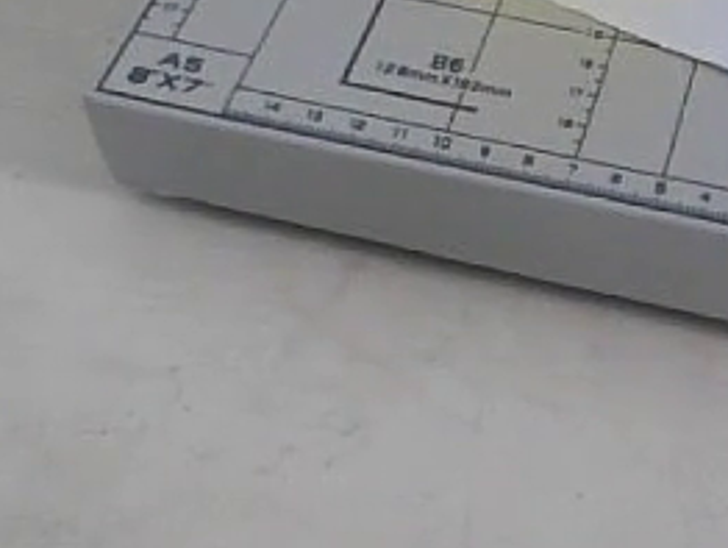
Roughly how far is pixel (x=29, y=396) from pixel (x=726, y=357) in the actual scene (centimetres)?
about 16.3 cm

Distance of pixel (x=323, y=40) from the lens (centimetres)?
about 33.8 cm

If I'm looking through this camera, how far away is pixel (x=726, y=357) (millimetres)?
about 317 mm

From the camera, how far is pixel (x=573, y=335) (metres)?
about 0.325 m

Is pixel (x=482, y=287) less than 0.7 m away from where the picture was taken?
yep

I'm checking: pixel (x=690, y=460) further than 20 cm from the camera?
yep

